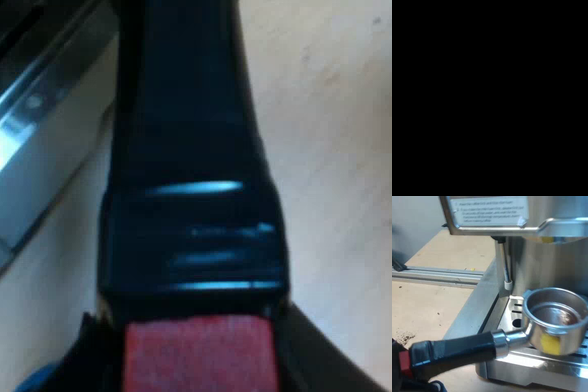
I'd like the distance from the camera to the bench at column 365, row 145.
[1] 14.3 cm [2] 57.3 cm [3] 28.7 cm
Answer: [3]
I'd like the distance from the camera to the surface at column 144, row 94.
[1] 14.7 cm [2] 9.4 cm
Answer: [2]
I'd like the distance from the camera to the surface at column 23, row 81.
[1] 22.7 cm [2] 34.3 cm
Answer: [1]
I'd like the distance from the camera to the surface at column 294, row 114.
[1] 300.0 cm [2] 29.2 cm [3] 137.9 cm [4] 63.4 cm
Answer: [2]
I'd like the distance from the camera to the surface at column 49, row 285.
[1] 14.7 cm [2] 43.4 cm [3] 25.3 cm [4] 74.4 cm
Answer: [3]
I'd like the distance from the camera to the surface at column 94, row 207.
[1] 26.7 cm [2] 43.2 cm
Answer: [1]
